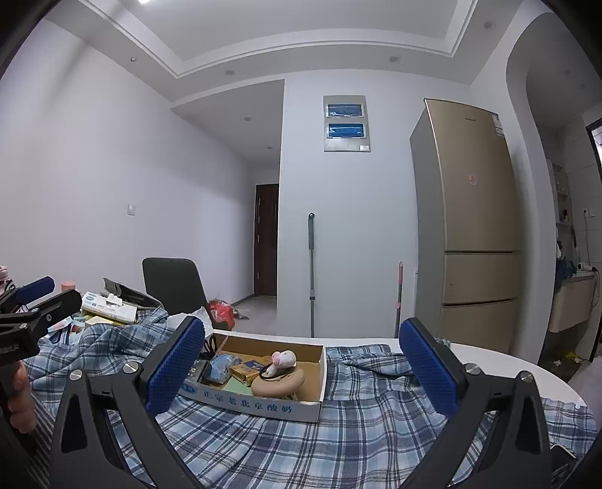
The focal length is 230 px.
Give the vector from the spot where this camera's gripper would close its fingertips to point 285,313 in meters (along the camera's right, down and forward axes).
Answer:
(-0.104, 0.385, 1.398)

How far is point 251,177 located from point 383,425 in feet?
14.404

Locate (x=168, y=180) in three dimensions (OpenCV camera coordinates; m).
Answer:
(-1.333, -0.714, 1.989)

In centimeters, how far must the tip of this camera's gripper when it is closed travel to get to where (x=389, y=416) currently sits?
23.1

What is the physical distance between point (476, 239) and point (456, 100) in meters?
1.346

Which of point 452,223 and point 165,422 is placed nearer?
point 165,422

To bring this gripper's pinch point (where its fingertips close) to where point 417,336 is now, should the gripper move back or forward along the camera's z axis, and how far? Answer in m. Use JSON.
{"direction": "back", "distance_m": 0.038}

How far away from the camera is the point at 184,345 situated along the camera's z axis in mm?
86

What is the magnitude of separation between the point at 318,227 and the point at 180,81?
1.840 meters

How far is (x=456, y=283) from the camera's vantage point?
0.883 meters

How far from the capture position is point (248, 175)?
4006 mm

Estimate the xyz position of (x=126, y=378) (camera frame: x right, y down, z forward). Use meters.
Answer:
(-0.061, 0.045, 0.054)

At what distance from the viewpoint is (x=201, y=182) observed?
259.8 centimetres

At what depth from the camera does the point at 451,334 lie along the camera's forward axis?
88.4 cm

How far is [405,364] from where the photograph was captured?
1.098 ft

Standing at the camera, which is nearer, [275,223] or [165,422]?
[165,422]

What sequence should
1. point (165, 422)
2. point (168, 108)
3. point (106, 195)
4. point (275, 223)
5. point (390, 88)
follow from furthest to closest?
point (275, 223) > point (168, 108) > point (390, 88) > point (106, 195) > point (165, 422)

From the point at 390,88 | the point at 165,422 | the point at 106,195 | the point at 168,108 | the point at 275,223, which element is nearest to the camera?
the point at 165,422

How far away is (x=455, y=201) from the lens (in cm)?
87.7

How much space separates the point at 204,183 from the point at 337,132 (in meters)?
1.900

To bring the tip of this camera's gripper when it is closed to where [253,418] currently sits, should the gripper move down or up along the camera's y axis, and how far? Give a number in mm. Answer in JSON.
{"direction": "down", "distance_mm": 185}

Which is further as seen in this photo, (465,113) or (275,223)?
(275,223)

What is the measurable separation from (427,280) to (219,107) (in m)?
2.418

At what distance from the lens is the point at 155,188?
1818mm

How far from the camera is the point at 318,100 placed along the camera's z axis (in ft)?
4.890

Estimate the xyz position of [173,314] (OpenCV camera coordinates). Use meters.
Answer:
(-0.638, 0.318, 1.011)

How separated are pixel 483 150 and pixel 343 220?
0.985 meters
